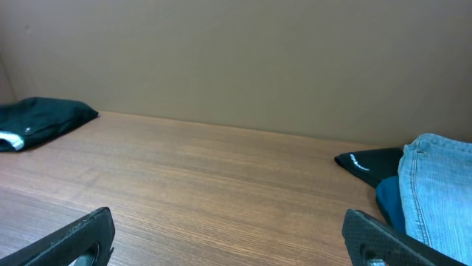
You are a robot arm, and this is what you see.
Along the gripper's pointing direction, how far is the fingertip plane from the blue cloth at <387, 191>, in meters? 0.238 m
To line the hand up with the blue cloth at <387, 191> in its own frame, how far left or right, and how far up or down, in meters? 0.246 m to the right, 0.172 m down
